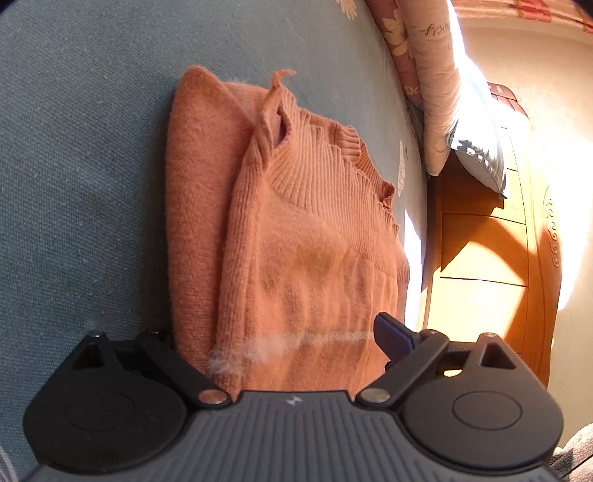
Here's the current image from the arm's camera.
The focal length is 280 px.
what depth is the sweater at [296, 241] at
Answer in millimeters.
152 mm from the camera.
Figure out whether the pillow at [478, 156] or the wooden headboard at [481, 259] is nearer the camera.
The pillow, I think.
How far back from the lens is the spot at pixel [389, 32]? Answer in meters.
I'd estimate 0.479 m.
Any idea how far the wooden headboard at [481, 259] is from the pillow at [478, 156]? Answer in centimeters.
~37.5 cm
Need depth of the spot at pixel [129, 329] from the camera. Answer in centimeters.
Approximately 9.1 cm.
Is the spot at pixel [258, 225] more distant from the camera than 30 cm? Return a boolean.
false
